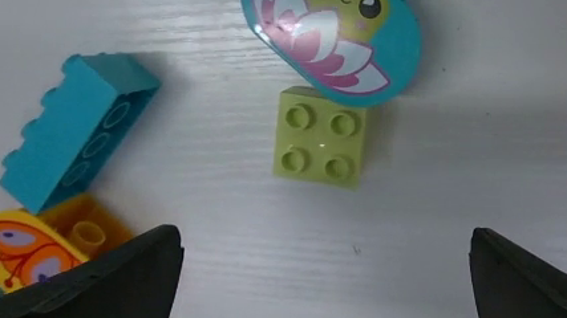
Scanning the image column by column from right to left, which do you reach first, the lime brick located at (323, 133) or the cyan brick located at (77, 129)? the lime brick
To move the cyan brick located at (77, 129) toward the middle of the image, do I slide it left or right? right
